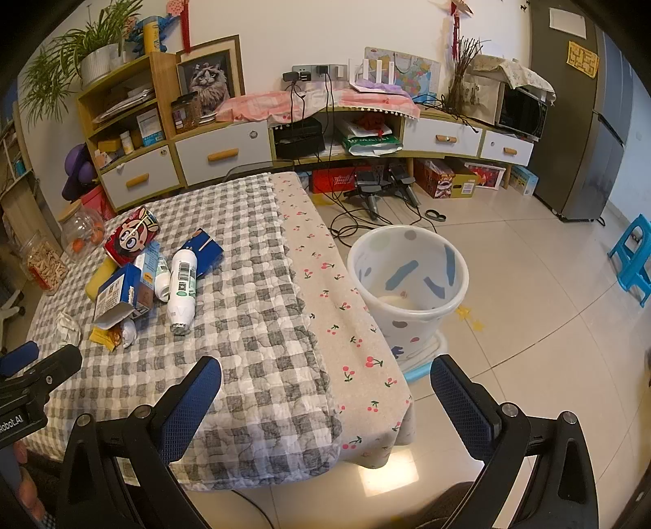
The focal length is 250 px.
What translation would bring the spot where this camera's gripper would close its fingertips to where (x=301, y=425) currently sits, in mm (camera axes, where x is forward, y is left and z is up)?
(72, 24, -89)

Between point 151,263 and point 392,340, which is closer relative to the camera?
point 151,263

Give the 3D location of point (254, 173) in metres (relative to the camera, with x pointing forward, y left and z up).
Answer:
(0.884, 0.283, 0.439)

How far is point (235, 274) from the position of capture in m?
0.335

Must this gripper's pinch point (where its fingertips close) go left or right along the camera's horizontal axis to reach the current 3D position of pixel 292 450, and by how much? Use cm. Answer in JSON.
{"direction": "left", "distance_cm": 3.1}

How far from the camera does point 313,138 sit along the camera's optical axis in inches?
33.75

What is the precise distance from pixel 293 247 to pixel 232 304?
0.435 feet

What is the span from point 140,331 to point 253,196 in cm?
33.9

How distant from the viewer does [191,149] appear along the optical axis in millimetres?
733

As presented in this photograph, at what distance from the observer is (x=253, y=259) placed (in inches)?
13.83

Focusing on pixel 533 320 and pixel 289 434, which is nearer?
pixel 289 434

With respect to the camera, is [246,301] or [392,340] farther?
[392,340]

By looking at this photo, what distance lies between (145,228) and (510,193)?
175.3cm

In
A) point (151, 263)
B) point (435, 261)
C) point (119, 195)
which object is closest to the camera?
point (151, 263)

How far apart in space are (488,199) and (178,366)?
147.8 cm

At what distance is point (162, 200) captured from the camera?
51.3cm

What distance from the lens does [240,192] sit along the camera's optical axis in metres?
0.497

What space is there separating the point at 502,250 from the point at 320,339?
927 millimetres

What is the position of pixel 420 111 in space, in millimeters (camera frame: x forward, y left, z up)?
(810, -390, 732)

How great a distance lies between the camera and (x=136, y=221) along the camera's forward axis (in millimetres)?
260

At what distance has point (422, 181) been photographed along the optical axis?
1097 mm

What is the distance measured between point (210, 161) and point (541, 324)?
130.9 centimetres

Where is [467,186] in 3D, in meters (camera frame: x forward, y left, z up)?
(1.045, -0.704, 0.502)

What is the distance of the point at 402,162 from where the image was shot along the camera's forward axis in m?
1.045

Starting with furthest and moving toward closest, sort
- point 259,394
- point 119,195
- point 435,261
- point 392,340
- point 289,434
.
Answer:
point 119,195 > point 435,261 > point 392,340 > point 259,394 > point 289,434

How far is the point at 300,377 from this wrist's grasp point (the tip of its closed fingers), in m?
0.121

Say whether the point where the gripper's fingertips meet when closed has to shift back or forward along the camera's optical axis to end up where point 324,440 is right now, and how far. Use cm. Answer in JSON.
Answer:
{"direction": "forward", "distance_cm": 6.4}
